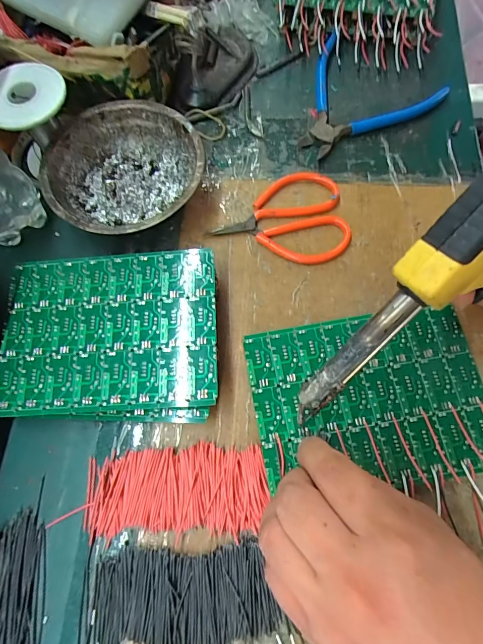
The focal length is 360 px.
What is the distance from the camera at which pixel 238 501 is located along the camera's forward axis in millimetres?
233

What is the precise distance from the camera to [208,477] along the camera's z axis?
23.6 centimetres

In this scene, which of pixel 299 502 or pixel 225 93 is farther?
pixel 225 93

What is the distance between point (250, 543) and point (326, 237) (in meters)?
0.233

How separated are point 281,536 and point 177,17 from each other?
0.371m

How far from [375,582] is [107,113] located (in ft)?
1.213

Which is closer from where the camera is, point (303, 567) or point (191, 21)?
point (303, 567)

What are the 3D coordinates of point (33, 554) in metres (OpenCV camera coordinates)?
(-0.135, 0.151, 0.231)

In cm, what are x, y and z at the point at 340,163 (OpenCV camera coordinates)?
(9.0, -14.6, 32.5)

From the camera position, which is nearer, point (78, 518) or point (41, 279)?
point (78, 518)

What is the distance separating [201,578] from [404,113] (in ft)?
1.320

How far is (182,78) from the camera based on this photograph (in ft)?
1.115

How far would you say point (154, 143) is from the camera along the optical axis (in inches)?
12.82

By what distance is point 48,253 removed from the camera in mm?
316

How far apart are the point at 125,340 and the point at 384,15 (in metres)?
0.385

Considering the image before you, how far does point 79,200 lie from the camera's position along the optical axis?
0.304 metres

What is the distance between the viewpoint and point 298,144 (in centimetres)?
33.1

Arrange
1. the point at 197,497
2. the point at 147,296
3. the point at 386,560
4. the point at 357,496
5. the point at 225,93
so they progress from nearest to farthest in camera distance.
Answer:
the point at 386,560, the point at 357,496, the point at 197,497, the point at 147,296, the point at 225,93

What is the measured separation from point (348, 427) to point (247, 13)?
43.5 cm

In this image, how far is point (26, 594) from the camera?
0.736ft

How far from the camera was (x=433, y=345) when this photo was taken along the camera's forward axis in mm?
249

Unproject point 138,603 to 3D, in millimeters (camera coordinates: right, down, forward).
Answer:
(-62, 170, 214)

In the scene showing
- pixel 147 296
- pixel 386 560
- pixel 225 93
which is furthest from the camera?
pixel 225 93
